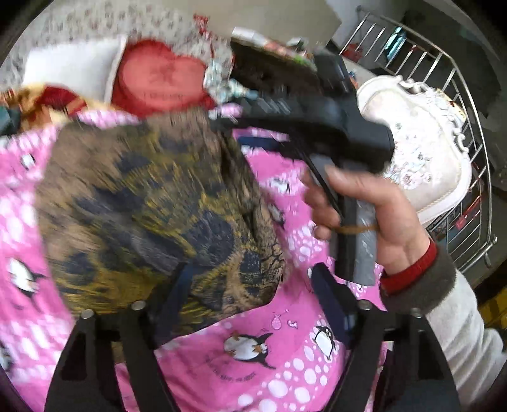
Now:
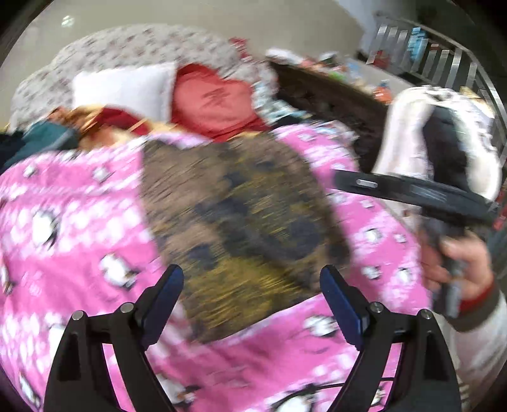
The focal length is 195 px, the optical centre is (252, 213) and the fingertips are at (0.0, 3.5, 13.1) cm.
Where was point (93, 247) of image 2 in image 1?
[2, 248]
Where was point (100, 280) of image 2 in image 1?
[11, 285]
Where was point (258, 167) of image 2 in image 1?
[167, 149]
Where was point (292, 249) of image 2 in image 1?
[194, 260]
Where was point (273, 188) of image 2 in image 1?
[179, 176]
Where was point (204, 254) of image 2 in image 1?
[81, 265]
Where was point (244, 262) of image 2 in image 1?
[125, 278]
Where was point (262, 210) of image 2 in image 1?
[159, 205]
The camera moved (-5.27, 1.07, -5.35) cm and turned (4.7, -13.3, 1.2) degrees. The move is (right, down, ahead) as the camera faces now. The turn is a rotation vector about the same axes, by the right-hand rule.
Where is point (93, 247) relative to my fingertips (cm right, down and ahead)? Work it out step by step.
Same point in image 1: (2, 248)
Lens distortion: too large to triangulate
Depth by eye ≈ 15.9 cm
Right of the camera ≈ -17.5 cm
Down from the camera ≈ 3.7 cm
Offset = (right, down, depth) - fingertips = (-17.5, 3.7, 15.9) - (0.0, 3.5, 13.1) = (-17.5, 0.2, 2.8) cm
Between the fingers? no
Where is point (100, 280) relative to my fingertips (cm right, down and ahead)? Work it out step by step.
Same point in image 1: (11, 285)
Lens distortion: too large to triangulate
Depth by eye ≈ 15.6 cm
Right of the camera ≈ -16.6 cm
Down from the camera ≈ 7.3 cm
Offset = (right, down, depth) - fingertips = (-16.6, 7.3, 15.6) - (0.0, 3.5, 13.1) = (-16.6, 3.8, 2.5) cm
Between the fingers? no
